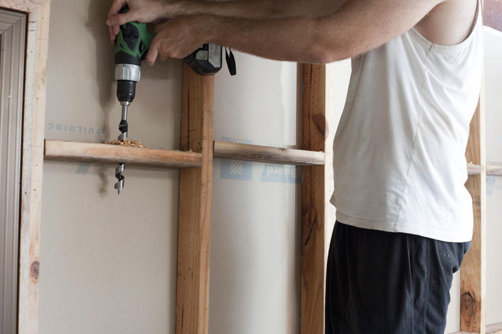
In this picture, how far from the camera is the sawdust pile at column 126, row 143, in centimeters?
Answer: 153.9 centimeters
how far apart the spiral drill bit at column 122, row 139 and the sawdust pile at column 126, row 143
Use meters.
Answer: 0.024 meters
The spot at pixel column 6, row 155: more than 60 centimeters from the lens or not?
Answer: Yes
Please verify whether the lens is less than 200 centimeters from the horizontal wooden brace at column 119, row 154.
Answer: Yes
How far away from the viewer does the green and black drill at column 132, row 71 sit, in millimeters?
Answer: 1525 millimeters
